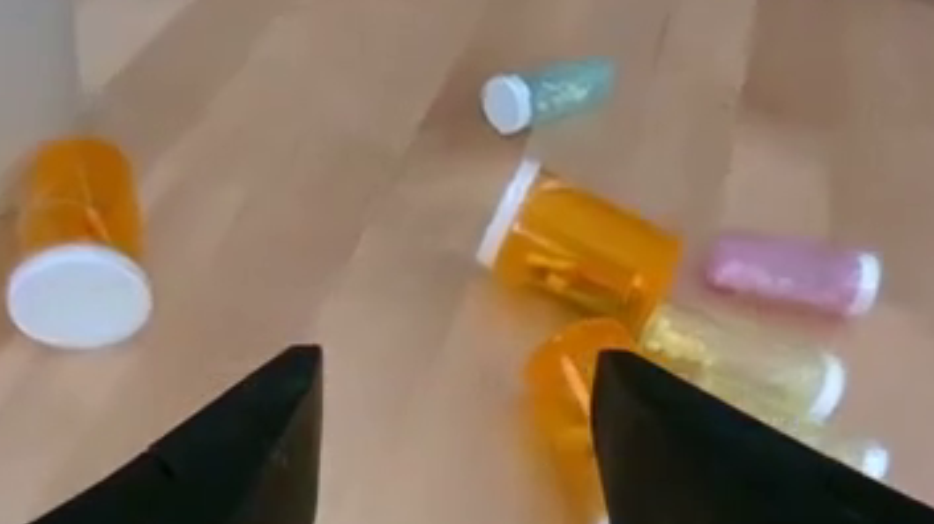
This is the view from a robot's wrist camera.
Toward which side edge of the image should the pink bottle at (x=784, y=271) be moved to line up with the gripper?
Left
Hey, how would you shift the orange bottle at (x=572, y=247) so it ends up where the white cap at (x=78, y=292) is? Use the camera's left/right, up/down and forward/back. Use cm.
17.2 cm left; 1.5 cm down; 3.8 cm back
Is 11 cm forward too short, in the sense that the gripper's fingertips would stop short of the pink bottle at (x=784, y=271)?
Yes
